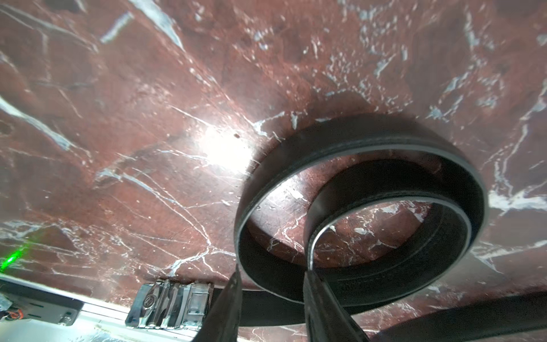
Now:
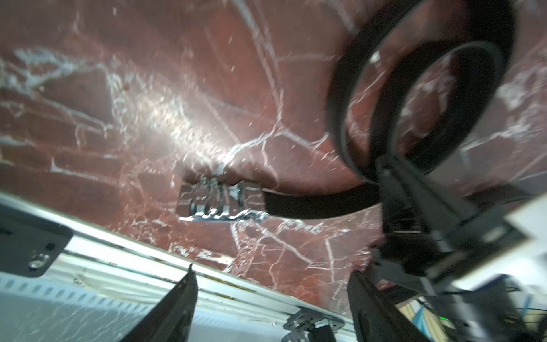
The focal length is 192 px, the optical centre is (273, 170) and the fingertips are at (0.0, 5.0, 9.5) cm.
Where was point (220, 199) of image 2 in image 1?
[165, 308]
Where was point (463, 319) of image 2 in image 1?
out of view
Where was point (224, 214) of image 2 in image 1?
[163, 327]
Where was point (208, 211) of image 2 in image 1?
[148, 325]
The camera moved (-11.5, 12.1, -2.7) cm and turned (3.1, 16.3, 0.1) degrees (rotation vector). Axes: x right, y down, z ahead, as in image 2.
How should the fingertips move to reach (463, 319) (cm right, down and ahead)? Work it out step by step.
Match in image 1: out of view, so can't triangulate
Depth ~ 15.0 cm
Right of the camera ~ 14.9 cm
Down from the camera ~ 10.9 cm
Offset = (right, down, depth) - fingertips = (14.9, 10.9, 15.0) - (0.0, 5.0, 9.5) = (14.9, 5.9, 5.5) cm
Between the fingers? no
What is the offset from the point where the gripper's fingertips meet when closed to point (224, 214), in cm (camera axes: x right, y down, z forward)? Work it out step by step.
Match in image 1: (163, 327)
Lens distortion: small
Corrected for the turn = (163, 327) rotated by (-3.1, -16.3, -0.1) degrees = (64, 391)
Disparity in y = 391 - 214 = 177 px
Pixels from centre = 391 - 170 = 221 px
Depth = (focal length * move down - pixels from centre * move ahead) / disparity = (192 * 12.1 - 221 * (-2.7)) / 177 = (2323.2 - (-596.7)) / 177 = 2919.9 / 177 = 16.5 cm
Right of the camera ~ -4.2 cm
Down from the camera ~ 3.6 cm
Offset = (right, down, depth) - fingertips = (-4.2, 3.6, 16.5) - (0.0, 5.0, 9.5) = (-4.2, -1.4, 7.0) cm
Between the fingers? no
